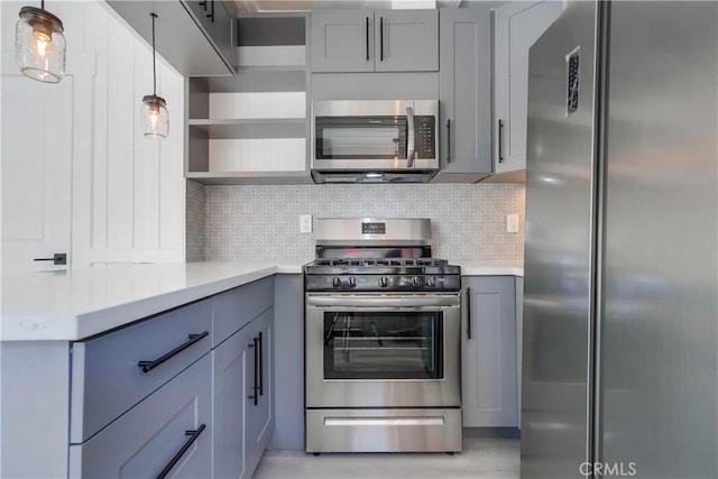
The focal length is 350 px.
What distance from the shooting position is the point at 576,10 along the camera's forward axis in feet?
3.46

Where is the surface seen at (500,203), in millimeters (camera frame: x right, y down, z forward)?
(926, -234, 2307)

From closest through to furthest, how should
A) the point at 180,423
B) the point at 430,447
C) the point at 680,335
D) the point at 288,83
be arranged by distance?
1. the point at 680,335
2. the point at 180,423
3. the point at 430,447
4. the point at 288,83

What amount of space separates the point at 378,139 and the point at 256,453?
5.23 feet

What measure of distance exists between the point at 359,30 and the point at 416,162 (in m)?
0.80

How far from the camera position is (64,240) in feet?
6.47

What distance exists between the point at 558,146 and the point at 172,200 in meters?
1.90

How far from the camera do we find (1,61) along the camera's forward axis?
2.01 meters

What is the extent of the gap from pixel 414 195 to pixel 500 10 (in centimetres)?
112

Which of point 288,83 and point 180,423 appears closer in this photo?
point 180,423

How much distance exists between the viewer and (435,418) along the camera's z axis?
1.71 m

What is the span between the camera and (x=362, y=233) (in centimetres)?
221

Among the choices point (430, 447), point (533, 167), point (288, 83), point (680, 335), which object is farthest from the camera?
point (288, 83)

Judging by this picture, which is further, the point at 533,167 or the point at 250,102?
the point at 250,102

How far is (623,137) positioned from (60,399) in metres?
1.25

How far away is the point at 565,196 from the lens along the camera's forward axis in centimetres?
108

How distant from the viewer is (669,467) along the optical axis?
2.41ft

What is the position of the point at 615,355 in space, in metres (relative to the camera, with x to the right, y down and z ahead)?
(0.64, 0.29, 0.89)

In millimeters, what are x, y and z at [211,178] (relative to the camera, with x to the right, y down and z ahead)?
(-866, -356, 2076)

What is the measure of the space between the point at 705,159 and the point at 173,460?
125 centimetres

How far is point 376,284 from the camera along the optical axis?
1.69m

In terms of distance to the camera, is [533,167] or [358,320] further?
[358,320]

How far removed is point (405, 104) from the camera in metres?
1.92
